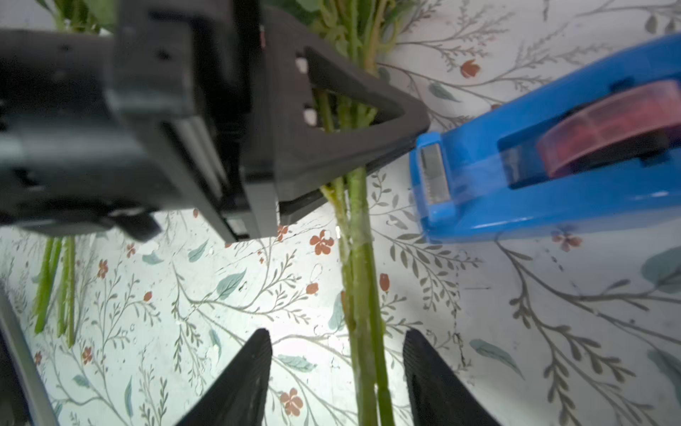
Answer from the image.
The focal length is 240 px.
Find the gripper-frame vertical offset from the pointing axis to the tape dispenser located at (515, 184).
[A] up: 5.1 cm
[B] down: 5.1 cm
[A]
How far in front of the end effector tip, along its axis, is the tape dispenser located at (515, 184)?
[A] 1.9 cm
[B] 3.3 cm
[B]
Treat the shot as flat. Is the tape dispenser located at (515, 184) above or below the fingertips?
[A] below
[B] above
[B]
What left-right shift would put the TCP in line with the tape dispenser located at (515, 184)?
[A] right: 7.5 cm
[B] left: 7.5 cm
[A]
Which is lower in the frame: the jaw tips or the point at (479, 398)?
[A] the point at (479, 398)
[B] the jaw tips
[A]
